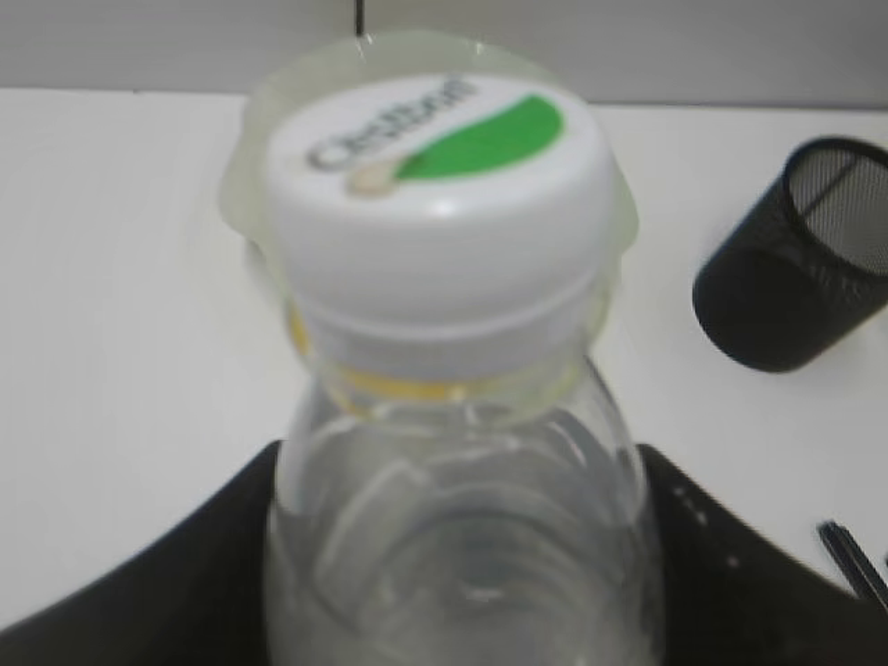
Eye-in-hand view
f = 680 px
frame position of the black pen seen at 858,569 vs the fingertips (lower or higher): lower
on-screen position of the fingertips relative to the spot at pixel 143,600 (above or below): above
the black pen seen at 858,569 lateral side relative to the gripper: right
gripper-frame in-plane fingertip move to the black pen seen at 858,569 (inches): 7.8 right, then 6.5 down
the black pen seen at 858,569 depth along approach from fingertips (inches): 6.6
